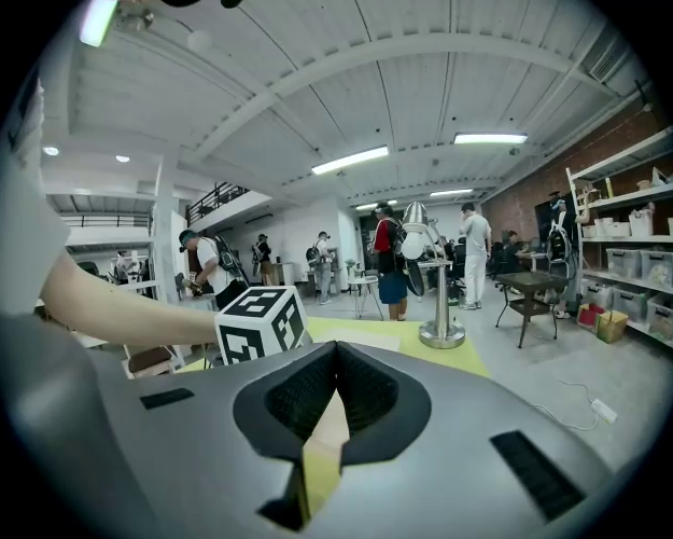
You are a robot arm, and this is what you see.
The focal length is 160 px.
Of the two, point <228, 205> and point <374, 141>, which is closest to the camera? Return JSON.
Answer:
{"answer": "point <374, 141>"}
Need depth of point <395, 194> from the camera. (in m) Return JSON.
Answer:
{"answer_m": 4.22}
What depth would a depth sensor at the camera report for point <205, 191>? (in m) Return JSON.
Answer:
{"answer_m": 5.00}
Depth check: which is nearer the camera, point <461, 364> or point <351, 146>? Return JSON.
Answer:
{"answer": "point <461, 364>"}
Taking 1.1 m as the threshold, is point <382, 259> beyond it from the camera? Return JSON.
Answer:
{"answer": true}
